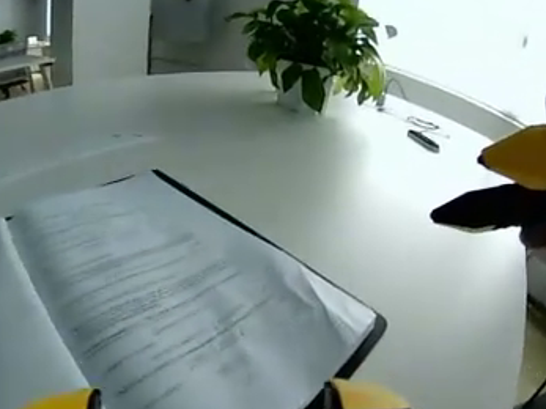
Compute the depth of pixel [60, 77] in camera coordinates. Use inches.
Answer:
90.6 inches
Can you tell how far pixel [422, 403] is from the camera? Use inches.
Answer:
7.2 inches
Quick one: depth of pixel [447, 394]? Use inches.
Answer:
7.5 inches
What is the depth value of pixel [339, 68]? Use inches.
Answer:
26.5 inches
